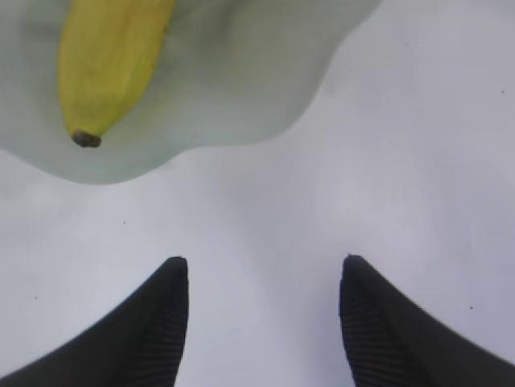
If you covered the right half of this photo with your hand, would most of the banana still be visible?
yes
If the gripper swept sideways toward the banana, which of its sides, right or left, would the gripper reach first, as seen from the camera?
right
